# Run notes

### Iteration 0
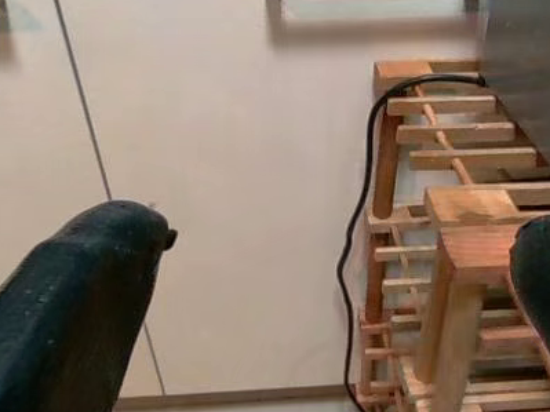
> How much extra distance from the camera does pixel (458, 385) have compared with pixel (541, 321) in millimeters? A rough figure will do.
My estimate is 288 mm.
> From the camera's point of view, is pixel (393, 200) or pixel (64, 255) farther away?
That's pixel (393, 200).
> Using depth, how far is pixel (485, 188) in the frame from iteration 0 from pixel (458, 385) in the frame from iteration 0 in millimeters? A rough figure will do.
The distance is about 137 mm.
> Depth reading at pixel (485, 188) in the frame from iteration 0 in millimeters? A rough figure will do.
370 mm or so.

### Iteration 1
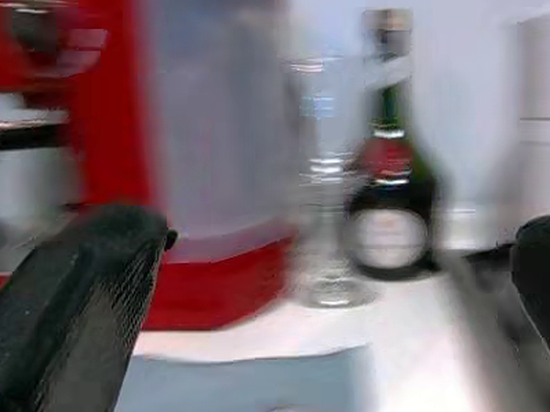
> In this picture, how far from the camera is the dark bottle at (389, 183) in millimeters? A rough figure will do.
Around 470 mm.
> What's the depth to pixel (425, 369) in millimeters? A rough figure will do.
Depth: 334 mm.
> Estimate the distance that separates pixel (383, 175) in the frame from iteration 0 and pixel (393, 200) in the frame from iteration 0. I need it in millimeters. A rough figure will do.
Estimated: 41 mm.
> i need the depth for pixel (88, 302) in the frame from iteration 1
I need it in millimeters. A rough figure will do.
Approximately 70 mm.
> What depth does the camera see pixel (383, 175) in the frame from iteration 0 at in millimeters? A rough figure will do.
About 565 mm.
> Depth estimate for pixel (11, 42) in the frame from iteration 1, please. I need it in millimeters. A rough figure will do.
The depth is 400 mm.
